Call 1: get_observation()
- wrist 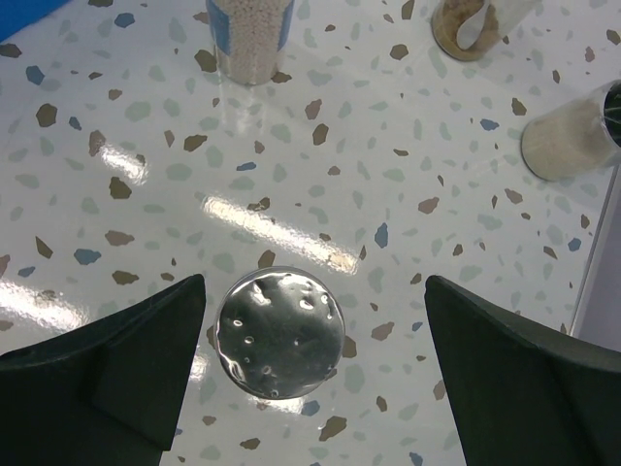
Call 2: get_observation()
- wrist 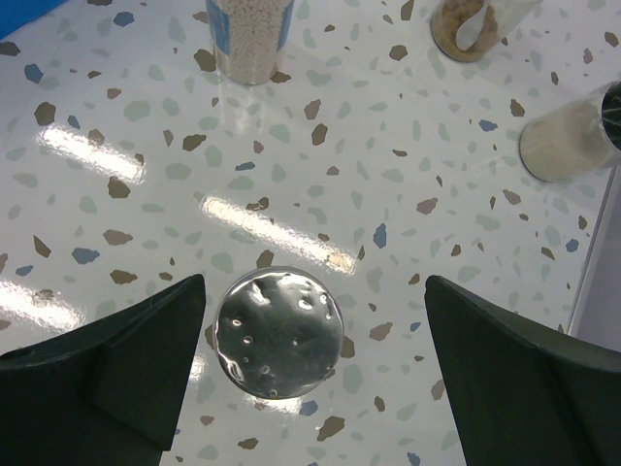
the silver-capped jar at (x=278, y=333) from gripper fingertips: 3 cm
